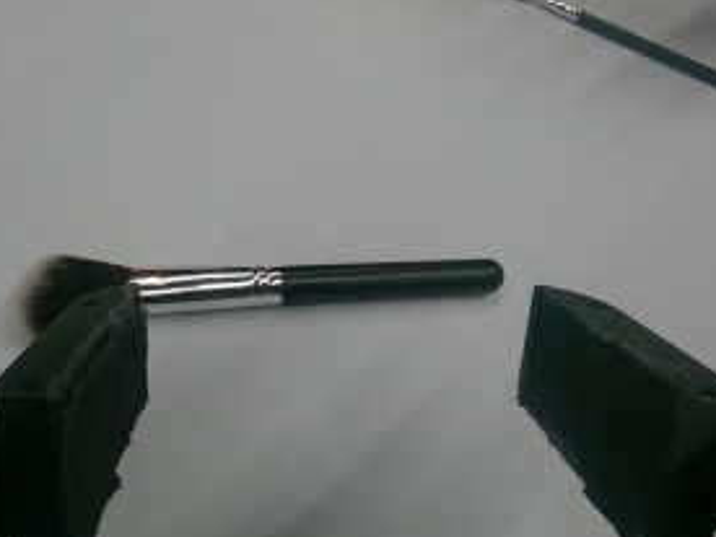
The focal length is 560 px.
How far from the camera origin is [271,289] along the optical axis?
0.17m

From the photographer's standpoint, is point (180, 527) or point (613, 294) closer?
point (180, 527)

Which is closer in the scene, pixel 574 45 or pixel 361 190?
pixel 361 190

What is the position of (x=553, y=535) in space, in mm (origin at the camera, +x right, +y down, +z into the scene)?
(49, 68, 148)

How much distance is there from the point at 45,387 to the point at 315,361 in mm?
108

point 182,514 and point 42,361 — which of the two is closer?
point 42,361

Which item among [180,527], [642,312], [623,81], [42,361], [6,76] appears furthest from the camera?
[623,81]

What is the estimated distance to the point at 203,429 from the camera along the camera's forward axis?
0.15m

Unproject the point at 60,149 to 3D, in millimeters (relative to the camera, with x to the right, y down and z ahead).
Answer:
(-114, -46, 203)

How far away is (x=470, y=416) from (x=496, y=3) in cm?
25.2

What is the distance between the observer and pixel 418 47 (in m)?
0.28

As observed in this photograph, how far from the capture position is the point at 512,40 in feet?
0.99

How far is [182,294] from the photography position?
167mm

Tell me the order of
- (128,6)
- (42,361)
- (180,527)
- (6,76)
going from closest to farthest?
(42,361), (180,527), (6,76), (128,6)

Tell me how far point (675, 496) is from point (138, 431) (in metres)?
0.12

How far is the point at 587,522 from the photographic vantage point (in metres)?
0.15

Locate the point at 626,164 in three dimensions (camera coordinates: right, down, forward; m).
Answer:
(0.110, -0.043, 0.251)

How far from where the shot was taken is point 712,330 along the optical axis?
201mm

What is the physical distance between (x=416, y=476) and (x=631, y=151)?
181 millimetres

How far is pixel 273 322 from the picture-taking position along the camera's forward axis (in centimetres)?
17.2

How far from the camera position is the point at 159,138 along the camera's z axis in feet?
0.71

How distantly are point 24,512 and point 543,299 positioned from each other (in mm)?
82

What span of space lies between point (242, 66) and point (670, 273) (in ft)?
0.63
